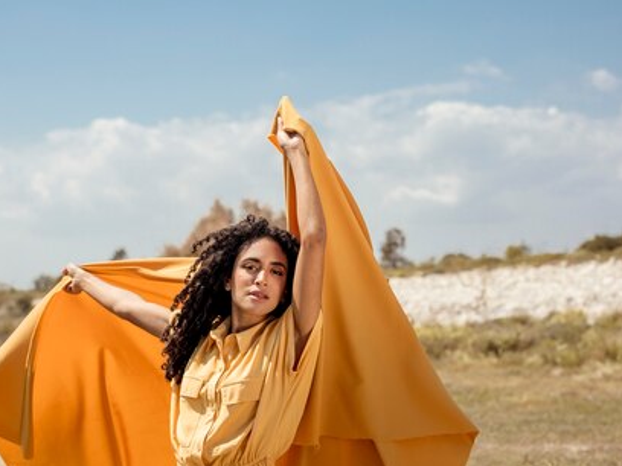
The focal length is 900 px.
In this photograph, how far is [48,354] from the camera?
459cm

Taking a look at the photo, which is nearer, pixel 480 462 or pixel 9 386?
pixel 9 386

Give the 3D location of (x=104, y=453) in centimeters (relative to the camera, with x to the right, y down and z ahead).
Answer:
(-105, 113, 450)

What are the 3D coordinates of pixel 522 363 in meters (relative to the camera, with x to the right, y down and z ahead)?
(5.10, 3.16, 22.02)

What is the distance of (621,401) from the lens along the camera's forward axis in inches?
632

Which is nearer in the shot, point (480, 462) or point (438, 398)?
point (438, 398)

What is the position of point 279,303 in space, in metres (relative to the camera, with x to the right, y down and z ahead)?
(-0.12, 0.28, 3.51)

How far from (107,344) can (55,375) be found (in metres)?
0.31

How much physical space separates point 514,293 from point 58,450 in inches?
1161

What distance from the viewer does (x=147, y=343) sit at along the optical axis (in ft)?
15.0

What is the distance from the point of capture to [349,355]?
3816 millimetres

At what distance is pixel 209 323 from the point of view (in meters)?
3.62

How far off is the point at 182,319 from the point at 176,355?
0.15 meters

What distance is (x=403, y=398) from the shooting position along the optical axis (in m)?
3.86

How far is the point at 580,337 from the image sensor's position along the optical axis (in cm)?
2375

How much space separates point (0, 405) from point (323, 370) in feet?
5.87

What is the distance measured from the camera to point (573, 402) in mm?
16086

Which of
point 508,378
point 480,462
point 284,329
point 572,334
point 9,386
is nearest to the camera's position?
point 284,329

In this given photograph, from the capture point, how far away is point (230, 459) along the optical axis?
127 inches

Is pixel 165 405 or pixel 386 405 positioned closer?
pixel 386 405

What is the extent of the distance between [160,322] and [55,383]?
3.20 ft

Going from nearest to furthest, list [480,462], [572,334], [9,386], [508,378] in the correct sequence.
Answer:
[9,386]
[480,462]
[508,378]
[572,334]

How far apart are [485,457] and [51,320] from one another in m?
7.93
